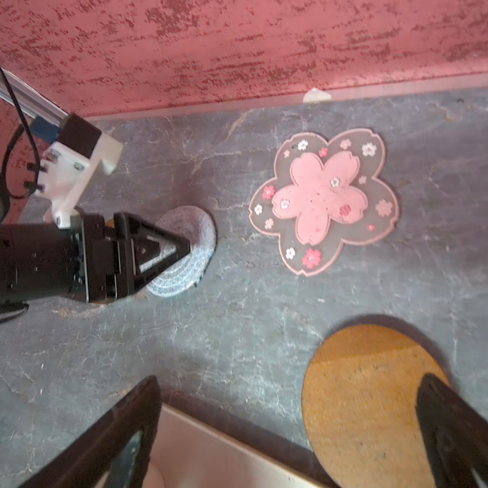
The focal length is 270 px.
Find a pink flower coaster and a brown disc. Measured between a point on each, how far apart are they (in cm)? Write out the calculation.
Pink flower coaster: at (326, 204), depth ≈ 27.7 cm
Brown disc: at (369, 367), depth ≈ 21.0 cm
Gap in the image plane ≈ 12.6 cm
Depth gap = 27.7 - 21.0 = 6.7 cm
Distance = √(gap in the image plane² + depth gap²) = √(12.6² + 6.7²) = 14.3 cm
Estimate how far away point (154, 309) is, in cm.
31.8
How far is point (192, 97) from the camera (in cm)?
43.2
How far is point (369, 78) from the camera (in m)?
0.320
